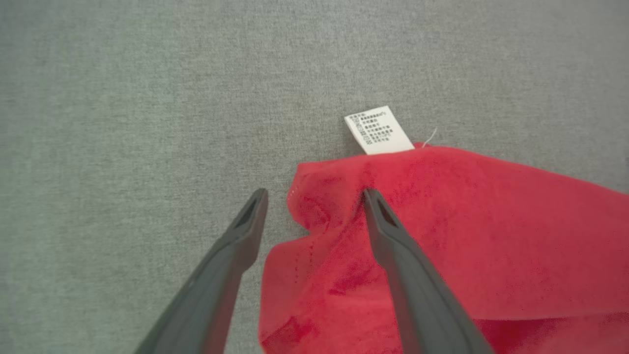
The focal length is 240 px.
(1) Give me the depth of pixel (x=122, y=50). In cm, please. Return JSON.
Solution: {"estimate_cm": 12.4}
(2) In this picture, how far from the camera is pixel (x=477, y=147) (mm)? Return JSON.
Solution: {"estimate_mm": 137}
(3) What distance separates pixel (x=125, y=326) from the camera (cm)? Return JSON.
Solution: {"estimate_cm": 11.2}
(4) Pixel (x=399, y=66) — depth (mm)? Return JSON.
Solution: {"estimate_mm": 138}
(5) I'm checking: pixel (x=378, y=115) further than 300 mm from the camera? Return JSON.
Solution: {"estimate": false}
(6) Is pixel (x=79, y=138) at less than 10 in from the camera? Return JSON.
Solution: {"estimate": true}
